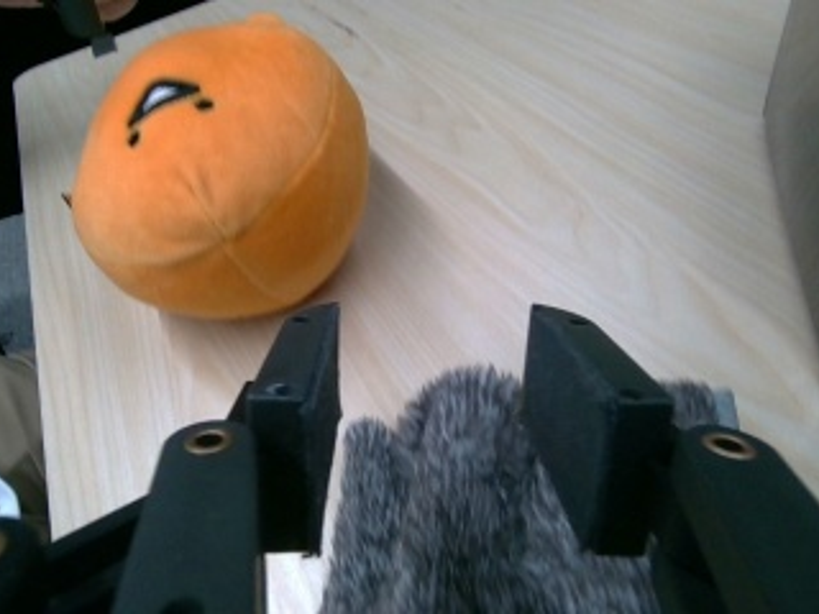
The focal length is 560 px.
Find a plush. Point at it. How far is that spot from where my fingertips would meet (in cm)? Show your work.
Where the fingertips would meet: at (422, 339), depth ≈ 11.2 cm
Plush: at (221, 180), depth ≈ 18.1 cm
Ahead = object depth − fingertip depth = 18.1 − 11.2 = 6.9 cm
Right of the fingertips ≈ -6.0 cm
Down from the fingertips ≈ -4.8 cm
Straight-line distance = √(ahead² + right² + down²) = √(6.9² + (-6.0)² + (-4.8)²) = 10.3 cm
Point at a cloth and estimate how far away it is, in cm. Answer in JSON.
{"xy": [451, 500], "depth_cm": 14.8}
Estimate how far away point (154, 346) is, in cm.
25.2
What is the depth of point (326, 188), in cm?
20.0
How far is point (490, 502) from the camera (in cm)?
14.8
